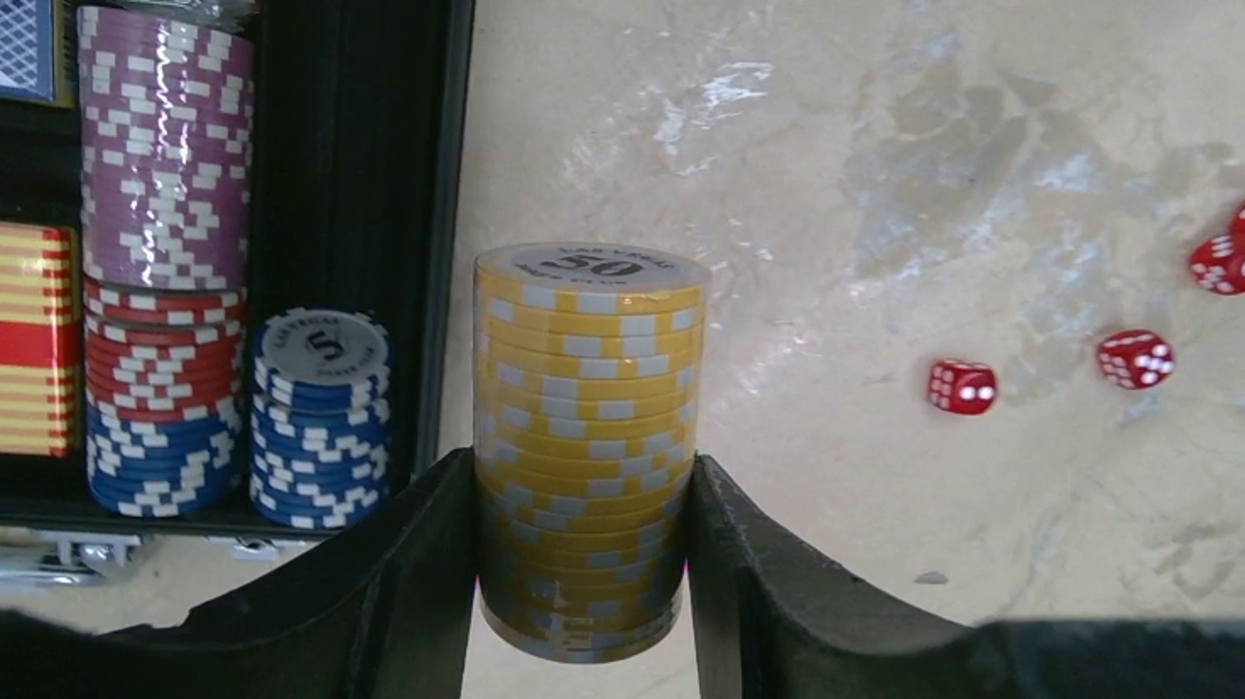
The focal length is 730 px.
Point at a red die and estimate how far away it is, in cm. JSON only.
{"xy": [962, 382], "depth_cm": 26.0}
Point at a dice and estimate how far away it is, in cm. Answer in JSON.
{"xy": [1230, 264], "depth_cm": 26.7}
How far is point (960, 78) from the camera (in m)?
0.253
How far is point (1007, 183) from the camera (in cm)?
26.4
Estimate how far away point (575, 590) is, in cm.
11.9
